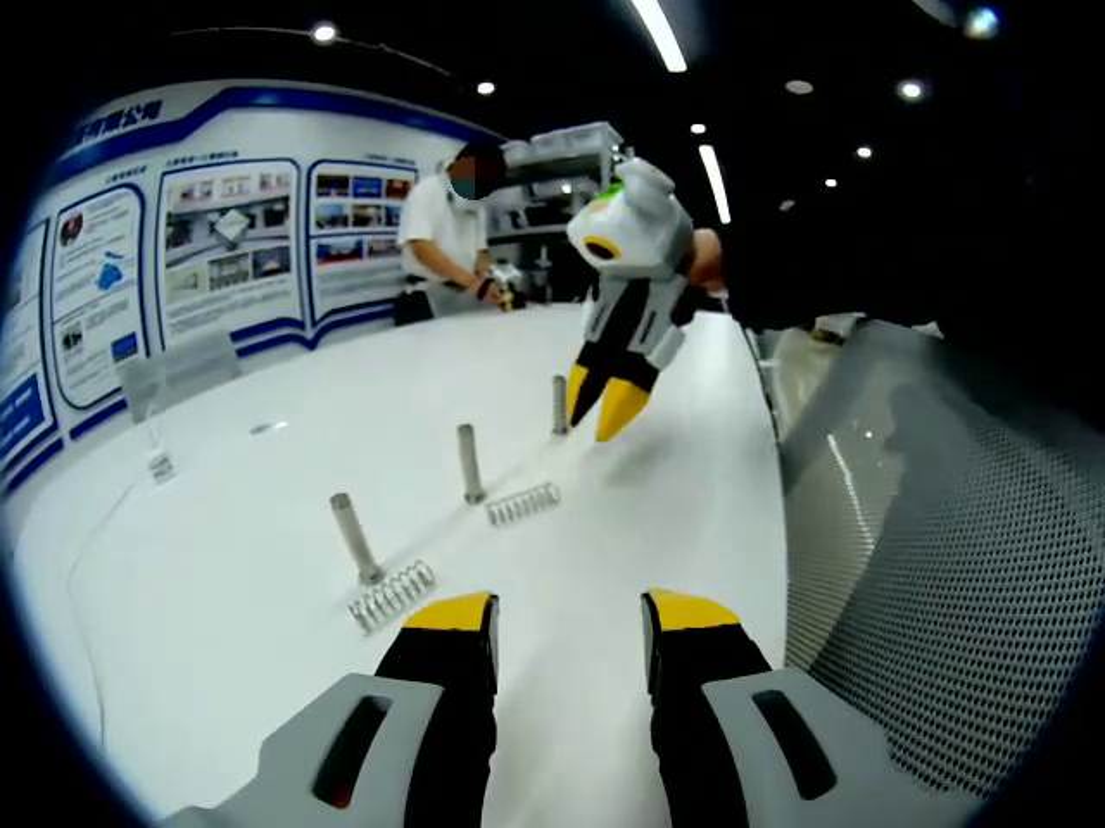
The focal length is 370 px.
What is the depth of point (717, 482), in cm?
27.7
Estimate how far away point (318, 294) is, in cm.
179.8
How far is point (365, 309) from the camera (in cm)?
214.8
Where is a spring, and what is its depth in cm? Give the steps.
Location: (539, 499)
Opposite edges: (490, 516), (558, 492)
Apparent span = √((558 - 490)² + (516 - 492)²) = 72 px
Physical span ≈ 5.2 cm
Distance from the camera = focal length · physical span / apparent span = 370 · 5.2 / 72 = 26.7 cm
